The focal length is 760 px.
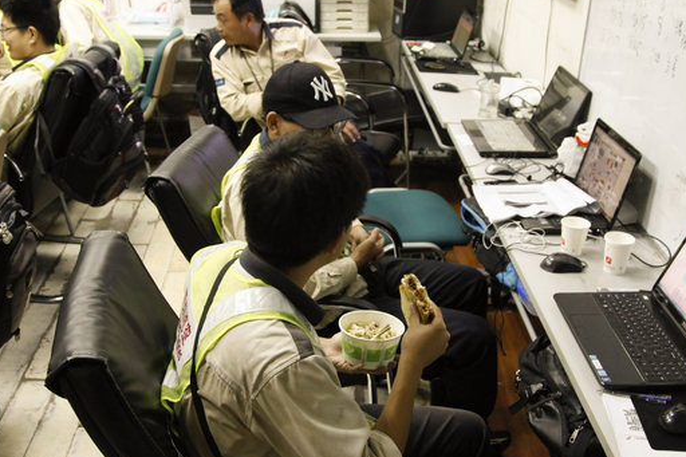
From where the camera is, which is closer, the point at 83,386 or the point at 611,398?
the point at 83,386

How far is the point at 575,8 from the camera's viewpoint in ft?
10.0

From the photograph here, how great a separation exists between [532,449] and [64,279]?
2.17 metres

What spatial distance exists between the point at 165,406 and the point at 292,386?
10.3 inches

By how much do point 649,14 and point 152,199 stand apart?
1610 millimetres

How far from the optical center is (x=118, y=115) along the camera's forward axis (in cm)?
324

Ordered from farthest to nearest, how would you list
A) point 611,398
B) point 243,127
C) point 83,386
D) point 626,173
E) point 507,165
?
1. point 243,127
2. point 507,165
3. point 626,173
4. point 611,398
5. point 83,386

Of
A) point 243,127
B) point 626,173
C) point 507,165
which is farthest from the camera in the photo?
point 243,127

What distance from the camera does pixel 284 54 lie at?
352 cm

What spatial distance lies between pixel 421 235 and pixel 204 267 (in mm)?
1346

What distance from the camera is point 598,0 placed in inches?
110

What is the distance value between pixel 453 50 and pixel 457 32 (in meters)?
0.12

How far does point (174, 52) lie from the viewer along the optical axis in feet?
13.7

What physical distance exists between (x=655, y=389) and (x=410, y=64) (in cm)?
294

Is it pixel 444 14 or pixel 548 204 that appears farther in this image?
pixel 444 14

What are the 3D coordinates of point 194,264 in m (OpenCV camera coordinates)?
(-0.30, 0.07, 1.51)

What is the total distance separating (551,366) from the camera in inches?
76.4

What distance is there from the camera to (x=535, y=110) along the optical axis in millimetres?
3255

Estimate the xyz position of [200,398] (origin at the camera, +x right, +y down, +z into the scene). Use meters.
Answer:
(-0.24, 0.28, 1.26)

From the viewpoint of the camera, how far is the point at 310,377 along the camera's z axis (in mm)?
1230

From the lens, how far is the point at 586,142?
271 centimetres

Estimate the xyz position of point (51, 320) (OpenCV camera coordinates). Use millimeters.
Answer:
(-1198, 379, 3112)

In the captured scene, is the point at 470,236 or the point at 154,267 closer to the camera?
the point at 470,236
